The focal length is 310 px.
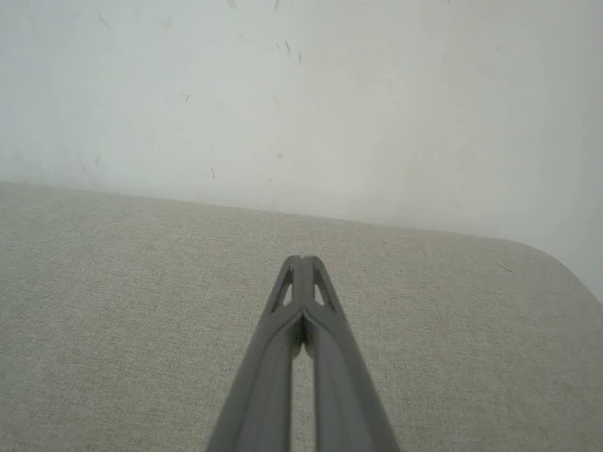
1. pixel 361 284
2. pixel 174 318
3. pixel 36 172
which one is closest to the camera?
pixel 174 318

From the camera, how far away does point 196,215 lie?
0.430 metres

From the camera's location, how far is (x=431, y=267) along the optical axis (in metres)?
0.374

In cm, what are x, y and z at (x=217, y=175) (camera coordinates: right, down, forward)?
(-15.5, -9.2, 57.5)

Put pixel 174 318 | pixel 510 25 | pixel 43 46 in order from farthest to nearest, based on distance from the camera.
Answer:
pixel 43 46 → pixel 510 25 → pixel 174 318

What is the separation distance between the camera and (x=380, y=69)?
44.1cm

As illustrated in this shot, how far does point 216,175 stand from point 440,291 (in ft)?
1.380

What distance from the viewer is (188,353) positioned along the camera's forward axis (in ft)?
0.798

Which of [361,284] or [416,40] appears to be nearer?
[361,284]

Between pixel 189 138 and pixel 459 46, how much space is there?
435 millimetres

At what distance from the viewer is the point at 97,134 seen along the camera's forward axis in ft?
1.841

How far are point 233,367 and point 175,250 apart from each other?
164 mm

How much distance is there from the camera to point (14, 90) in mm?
535

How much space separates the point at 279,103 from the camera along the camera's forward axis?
487mm

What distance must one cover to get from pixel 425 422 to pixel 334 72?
0.432m

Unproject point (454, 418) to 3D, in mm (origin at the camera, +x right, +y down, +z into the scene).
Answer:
(109, 138, 221)

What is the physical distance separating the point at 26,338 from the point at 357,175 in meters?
0.464

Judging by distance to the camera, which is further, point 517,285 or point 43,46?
point 43,46

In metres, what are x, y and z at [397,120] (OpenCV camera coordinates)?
(0.145, -0.162, 0.477)

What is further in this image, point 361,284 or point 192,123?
point 192,123

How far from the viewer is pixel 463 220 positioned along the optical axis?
1.819 ft

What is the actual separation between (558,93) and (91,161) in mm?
786

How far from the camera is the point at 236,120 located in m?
0.511
